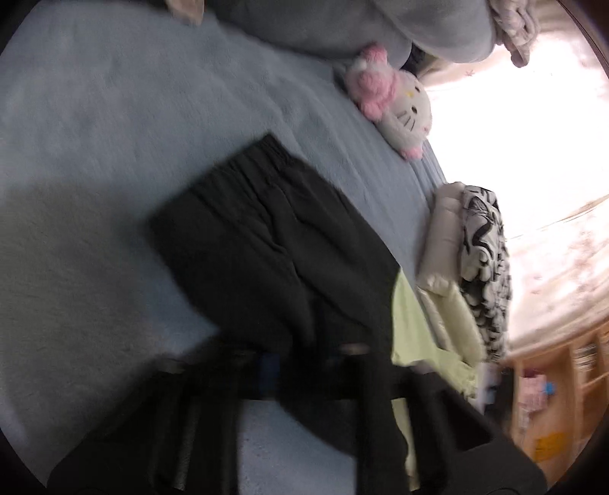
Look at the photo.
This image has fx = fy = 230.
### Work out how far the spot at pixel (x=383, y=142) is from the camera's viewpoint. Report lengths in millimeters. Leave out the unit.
375

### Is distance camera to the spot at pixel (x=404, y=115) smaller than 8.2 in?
nope

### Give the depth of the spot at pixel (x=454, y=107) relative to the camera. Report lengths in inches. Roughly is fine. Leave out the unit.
41

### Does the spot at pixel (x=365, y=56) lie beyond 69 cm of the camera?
nope

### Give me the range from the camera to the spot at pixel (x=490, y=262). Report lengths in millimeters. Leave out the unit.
254

